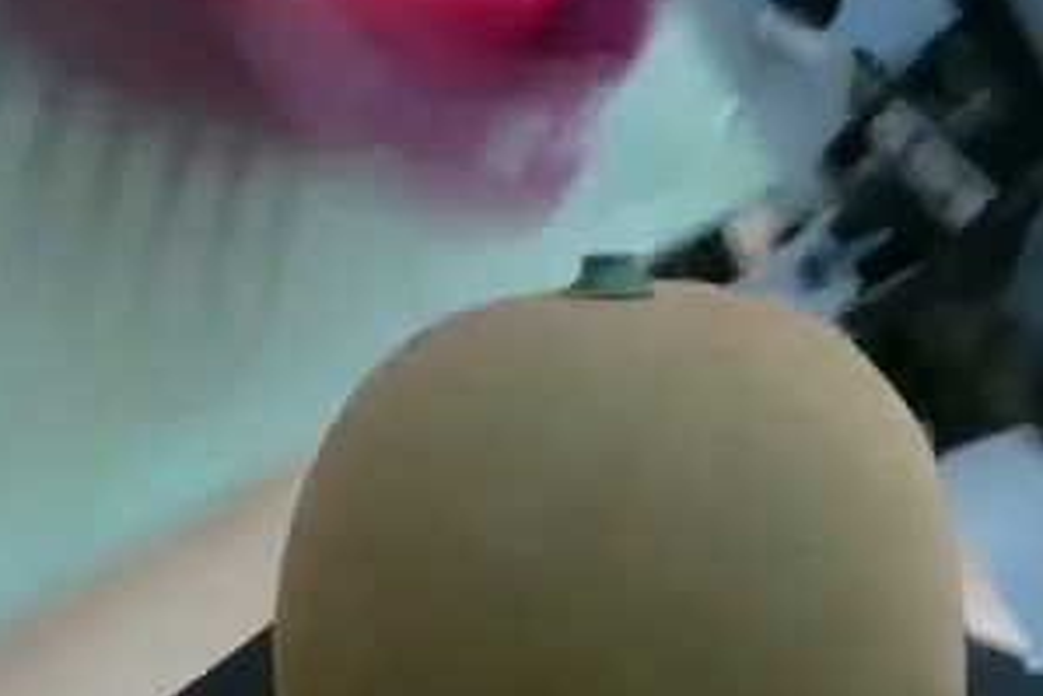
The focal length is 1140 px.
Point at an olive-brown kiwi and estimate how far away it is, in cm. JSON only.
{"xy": [621, 680], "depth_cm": 6.8}
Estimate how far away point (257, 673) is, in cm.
8.8
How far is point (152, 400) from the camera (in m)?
0.180
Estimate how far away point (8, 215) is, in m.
0.175
